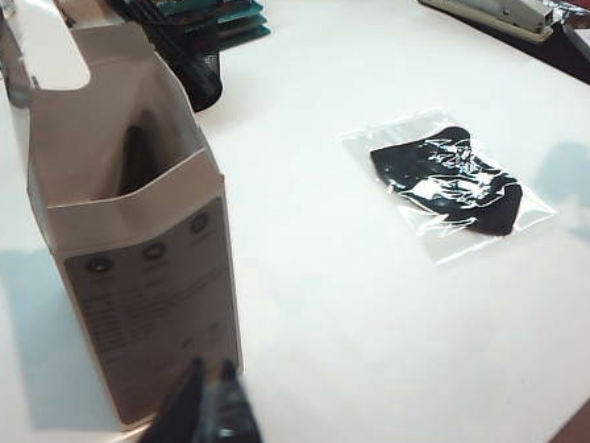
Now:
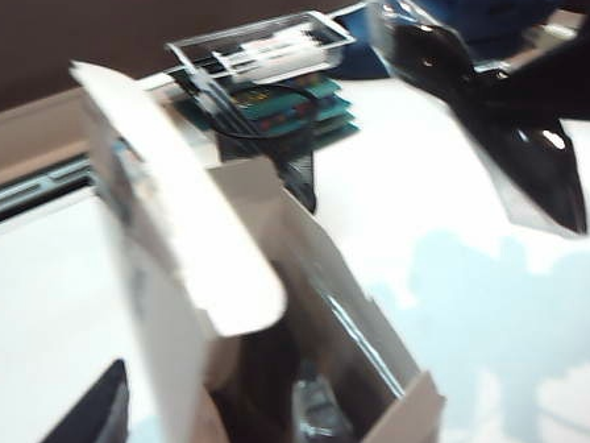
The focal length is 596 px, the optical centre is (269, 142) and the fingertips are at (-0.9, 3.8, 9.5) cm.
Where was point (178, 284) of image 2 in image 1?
[19, 67]
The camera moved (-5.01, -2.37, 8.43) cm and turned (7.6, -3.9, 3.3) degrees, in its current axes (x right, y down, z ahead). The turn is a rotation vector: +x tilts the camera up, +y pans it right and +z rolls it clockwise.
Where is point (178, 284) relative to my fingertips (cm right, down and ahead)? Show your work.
Match in image 1: (19, 67)
Lens distortion: small
Without the rotation = (19, 67) rotated by (-7.6, 3.9, -3.3) degrees = (65, 160)
Disparity in y = 160 − 284 = -124 px
Pixels from centre = 160 − 142 = 18 px
Depth = (focal length × move down − pixels from centre × move ahead) / disparity = (596 × (-2.37) − 18 × 8.43) / (-124) = (-1412.52 − 151.74) / (-124) = -1564.26 / (-124) = 12.6 cm
Right of the camera = (x − centre x) × depth / focal length = (178 − 269) × 12.6 / 596 = -1.9 cm
Down from the camera = (y − centre y) × depth / focal length = (284 − 142) × 12.6 / 596 = 3.0 cm
Offset = (right, down, depth) − fingertips = (-1.9, 3.0, 12.6) − (-0.9, 3.8, 9.5) = (-1.0, -0.8, 3.1) cm
If I closed now, would that point be between the fingertips? no
